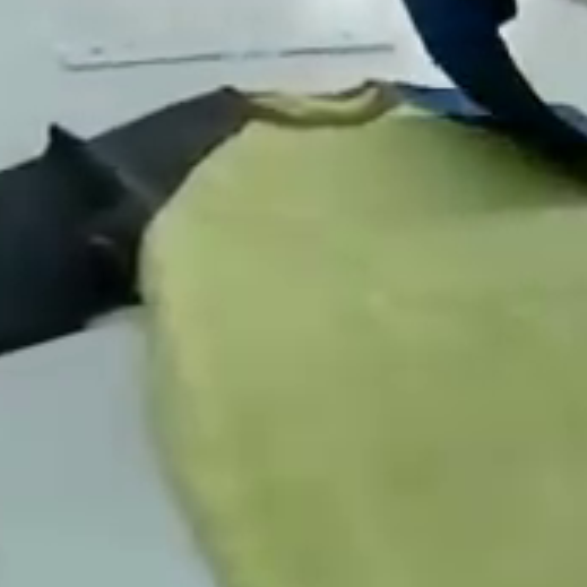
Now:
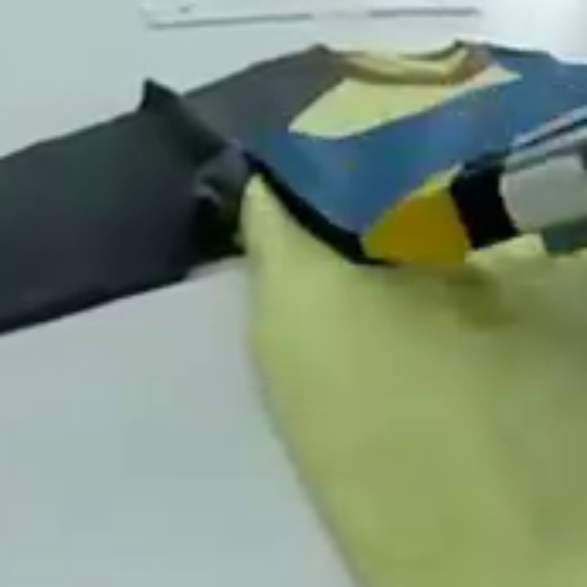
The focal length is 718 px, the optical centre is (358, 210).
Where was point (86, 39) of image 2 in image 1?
[0, 81]
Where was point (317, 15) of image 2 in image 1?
[230, 55]
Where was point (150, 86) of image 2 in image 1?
[56, 131]
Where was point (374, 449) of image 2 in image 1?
[267, 500]
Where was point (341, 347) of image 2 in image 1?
[235, 397]
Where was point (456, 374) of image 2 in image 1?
[351, 423]
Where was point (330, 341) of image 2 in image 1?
[225, 390]
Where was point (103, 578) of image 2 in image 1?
out of view
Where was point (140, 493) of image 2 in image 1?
[37, 545]
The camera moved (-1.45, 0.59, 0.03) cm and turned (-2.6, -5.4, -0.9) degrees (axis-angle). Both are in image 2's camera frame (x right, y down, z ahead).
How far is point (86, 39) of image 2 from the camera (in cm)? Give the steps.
In image 1: (0, 81)
Lens distortion: too large to triangulate
Depth by eye: about 48.3 cm
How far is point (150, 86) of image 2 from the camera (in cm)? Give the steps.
In image 1: (56, 131)
Lens distortion: too large to triangulate
Depth by eye: about 38.3 cm
